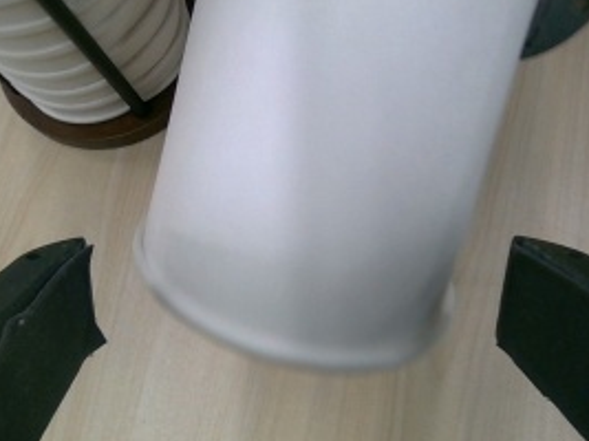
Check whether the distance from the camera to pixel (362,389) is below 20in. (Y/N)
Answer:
Y.
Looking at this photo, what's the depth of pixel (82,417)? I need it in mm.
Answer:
192mm.
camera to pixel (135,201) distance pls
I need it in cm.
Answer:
21.6cm.
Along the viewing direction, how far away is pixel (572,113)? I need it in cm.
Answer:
23.1cm.
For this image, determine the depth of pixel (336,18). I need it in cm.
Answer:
8.1cm.
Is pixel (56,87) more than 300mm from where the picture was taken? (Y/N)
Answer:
N.
